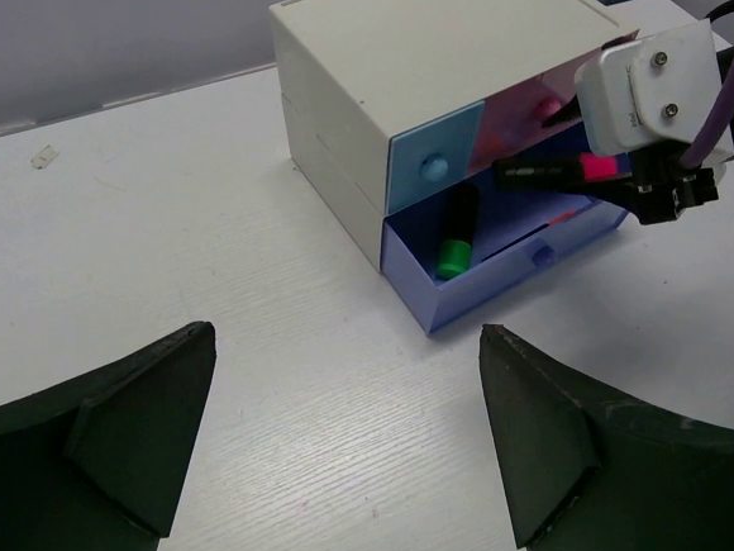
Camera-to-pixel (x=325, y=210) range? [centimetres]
Approximately 47.8 cm.
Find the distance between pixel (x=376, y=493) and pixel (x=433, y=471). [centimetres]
Approximately 4.4 cm.
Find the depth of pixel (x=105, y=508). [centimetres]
Approximately 8.8 cm.
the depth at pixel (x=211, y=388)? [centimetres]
Approximately 38.4 cm.
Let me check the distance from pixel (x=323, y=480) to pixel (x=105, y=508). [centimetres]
Approximately 28.2 cm.
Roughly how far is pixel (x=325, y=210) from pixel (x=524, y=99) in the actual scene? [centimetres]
Approximately 20.5 cm.
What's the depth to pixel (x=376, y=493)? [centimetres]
Approximately 34.6 cm.
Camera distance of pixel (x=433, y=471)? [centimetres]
Approximately 35.5 cm.
